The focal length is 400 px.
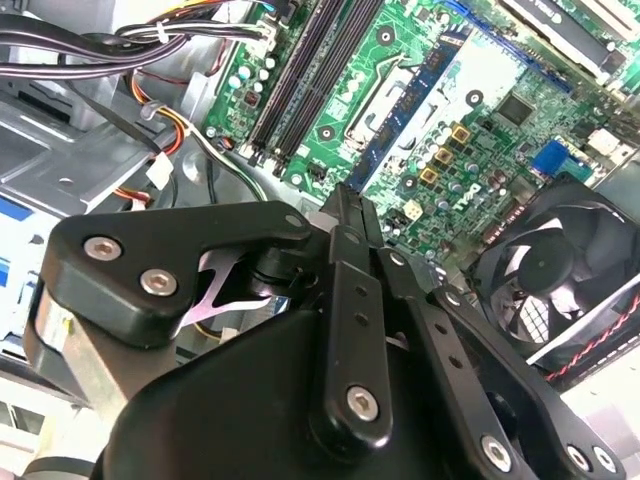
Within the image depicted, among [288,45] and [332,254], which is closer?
[332,254]

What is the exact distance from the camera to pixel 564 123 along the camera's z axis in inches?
11.03

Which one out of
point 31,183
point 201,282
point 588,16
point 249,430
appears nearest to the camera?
point 249,430

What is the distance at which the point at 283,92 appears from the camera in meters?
0.271

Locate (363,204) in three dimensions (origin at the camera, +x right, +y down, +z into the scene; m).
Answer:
(0.018, -0.013, 0.161)

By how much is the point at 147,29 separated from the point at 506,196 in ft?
0.893

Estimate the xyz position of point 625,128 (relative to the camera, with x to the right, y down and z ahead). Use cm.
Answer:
(19.5, -6.9, 24.9)

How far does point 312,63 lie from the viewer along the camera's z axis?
26.3 cm

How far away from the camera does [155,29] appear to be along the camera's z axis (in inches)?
8.16

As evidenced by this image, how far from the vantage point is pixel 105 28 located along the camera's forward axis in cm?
27.8

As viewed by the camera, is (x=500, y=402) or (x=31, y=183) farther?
(x=31, y=183)

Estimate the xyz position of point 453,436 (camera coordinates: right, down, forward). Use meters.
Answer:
(0.024, 0.035, 0.069)

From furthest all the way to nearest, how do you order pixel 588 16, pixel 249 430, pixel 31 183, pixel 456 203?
pixel 456 203 → pixel 588 16 → pixel 31 183 → pixel 249 430

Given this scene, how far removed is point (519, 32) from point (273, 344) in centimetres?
20.3

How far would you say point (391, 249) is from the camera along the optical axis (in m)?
0.135

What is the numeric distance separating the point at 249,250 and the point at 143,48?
0.570ft

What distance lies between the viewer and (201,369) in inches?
2.59

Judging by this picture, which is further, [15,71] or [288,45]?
[288,45]

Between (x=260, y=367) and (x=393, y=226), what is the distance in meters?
0.270

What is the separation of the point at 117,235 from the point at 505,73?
0.272 m

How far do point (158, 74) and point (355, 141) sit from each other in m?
0.154

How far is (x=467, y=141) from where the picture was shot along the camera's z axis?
0.952 ft

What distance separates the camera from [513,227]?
268 millimetres
